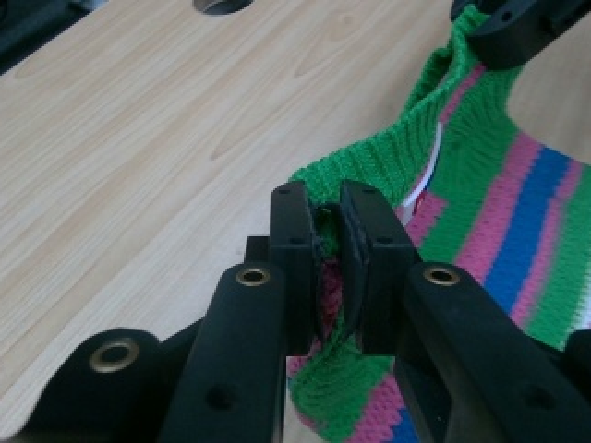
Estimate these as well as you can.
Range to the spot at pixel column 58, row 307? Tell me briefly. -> 0.179 m, roughly.
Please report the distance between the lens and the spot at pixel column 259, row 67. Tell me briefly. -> It's 0.249 m away.
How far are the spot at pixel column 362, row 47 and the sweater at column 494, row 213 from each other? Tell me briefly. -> They're about 0.136 m apart.
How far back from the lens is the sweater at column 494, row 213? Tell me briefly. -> It's 0.178 m away.
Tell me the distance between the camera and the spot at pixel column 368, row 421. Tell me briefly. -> 0.130 m from the camera.
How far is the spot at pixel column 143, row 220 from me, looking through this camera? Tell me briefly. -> The depth is 0.199 m.
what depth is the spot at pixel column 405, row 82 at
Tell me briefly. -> Estimated at 0.230 m.
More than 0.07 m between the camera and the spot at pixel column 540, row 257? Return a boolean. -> True
